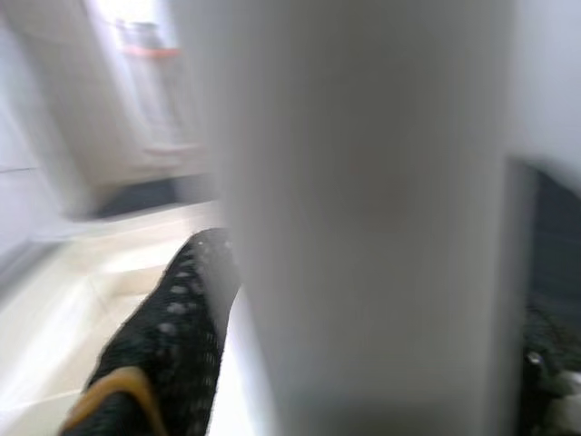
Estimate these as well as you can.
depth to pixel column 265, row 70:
4.7 centimetres.
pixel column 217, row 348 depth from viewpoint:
7.2 centimetres.
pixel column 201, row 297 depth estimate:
6.9 centimetres.
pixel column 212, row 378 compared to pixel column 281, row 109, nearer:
Pixel column 281, row 109.
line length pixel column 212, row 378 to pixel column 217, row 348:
0.6 centimetres.
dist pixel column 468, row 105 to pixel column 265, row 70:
2.8 centimetres.
